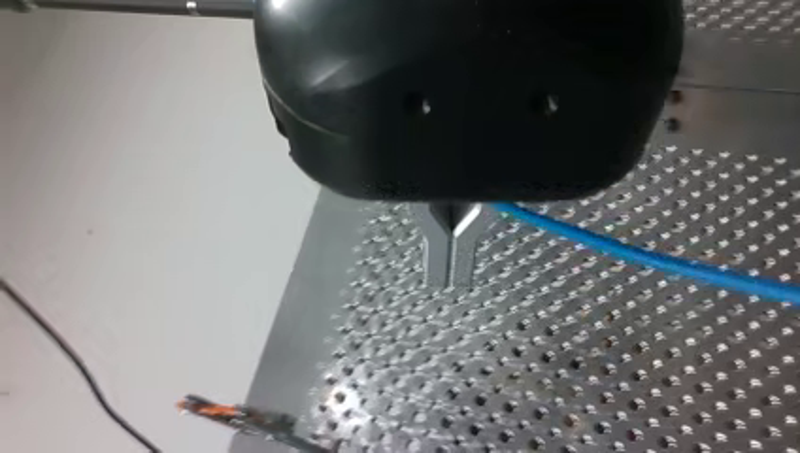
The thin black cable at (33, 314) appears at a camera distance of 50.7 centimetres.
